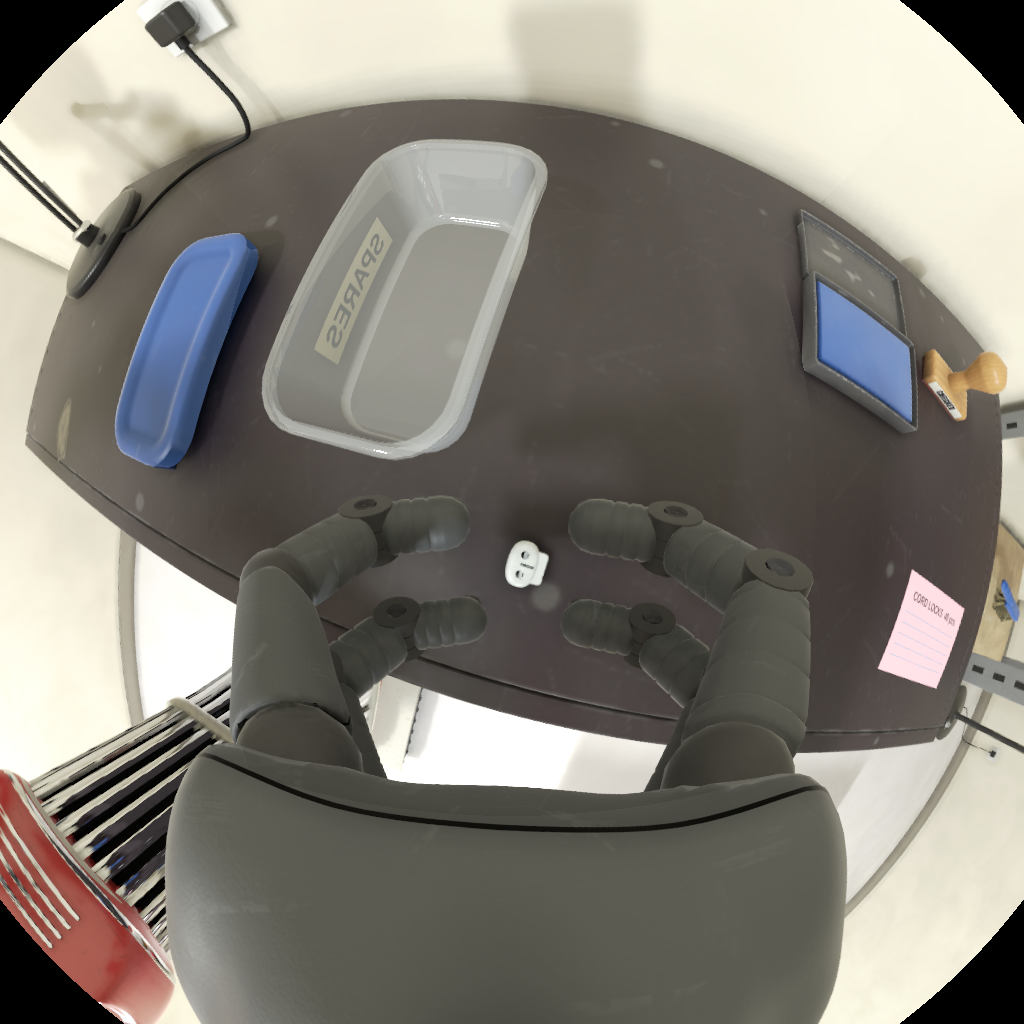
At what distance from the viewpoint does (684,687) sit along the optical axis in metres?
0.093

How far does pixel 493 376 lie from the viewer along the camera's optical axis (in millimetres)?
186

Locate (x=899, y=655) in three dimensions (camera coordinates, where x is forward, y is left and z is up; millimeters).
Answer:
(171, -292, -108)

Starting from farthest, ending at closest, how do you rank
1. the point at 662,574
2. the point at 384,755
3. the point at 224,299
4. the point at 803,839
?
the point at 384,755 → the point at 224,299 → the point at 662,574 → the point at 803,839

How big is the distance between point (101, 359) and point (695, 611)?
54.5 cm

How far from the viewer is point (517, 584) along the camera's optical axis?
0.180 metres

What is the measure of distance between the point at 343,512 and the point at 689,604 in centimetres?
16.7

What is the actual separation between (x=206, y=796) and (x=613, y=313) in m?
0.224

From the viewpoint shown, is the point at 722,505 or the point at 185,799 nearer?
the point at 185,799

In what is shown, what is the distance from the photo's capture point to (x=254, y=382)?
0.193m

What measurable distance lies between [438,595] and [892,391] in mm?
314

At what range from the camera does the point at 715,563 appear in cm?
8.1

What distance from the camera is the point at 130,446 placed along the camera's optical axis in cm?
17.2

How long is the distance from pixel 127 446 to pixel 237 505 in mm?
113

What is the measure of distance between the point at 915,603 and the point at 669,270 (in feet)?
0.975

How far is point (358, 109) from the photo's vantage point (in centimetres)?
18.9

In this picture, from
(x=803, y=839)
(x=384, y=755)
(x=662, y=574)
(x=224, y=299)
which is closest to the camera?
(x=803, y=839)

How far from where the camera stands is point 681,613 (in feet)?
0.597

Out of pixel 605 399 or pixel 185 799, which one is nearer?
pixel 185 799

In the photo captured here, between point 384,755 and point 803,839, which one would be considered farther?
point 384,755

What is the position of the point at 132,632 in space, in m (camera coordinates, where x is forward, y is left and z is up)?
(1.064, 1.684, -0.535)

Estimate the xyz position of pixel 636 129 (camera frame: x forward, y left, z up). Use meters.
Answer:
(0.178, -0.094, 0.288)

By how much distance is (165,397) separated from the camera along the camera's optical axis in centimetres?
17.4
